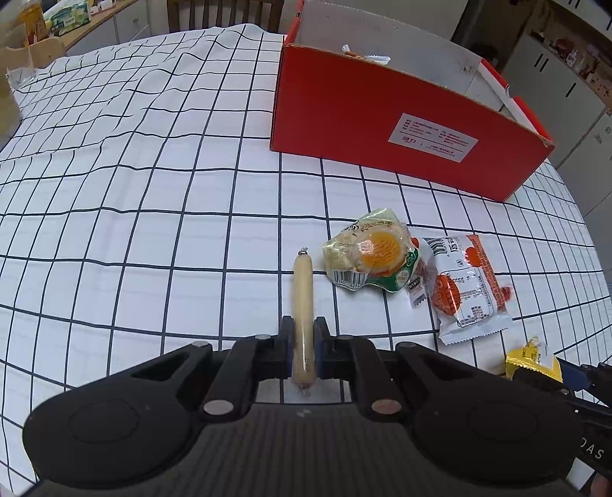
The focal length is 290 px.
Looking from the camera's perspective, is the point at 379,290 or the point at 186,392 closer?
the point at 186,392

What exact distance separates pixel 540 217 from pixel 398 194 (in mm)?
243

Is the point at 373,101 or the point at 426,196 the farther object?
the point at 426,196

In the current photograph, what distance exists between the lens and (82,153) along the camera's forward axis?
22.0 cm

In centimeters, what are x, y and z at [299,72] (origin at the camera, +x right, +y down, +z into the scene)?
(-0.2, -13.1, 17.5)

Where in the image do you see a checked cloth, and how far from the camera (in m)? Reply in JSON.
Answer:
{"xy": [153, 214], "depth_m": 0.201}

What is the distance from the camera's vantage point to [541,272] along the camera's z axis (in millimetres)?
245

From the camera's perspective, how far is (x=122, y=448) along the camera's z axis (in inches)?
1.53

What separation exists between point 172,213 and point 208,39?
34.9cm

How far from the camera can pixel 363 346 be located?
9.4 cm

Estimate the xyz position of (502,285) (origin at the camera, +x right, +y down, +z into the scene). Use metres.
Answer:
(0.192, 0.029, 0.225)

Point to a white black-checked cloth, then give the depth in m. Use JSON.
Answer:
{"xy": [153, 160], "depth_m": 0.226}

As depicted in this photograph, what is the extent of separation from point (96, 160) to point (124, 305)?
0.161 meters

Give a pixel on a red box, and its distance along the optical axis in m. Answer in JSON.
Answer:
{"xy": [382, 126], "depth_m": 0.213}

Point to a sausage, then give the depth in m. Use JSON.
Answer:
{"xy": [303, 291], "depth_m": 0.165}

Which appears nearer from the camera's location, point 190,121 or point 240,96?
point 190,121

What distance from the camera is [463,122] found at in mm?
193

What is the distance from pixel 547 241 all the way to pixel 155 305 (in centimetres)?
43.5

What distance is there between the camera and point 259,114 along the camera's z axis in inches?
10.88

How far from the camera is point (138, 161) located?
22.2cm

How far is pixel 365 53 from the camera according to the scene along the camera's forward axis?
12.61 inches
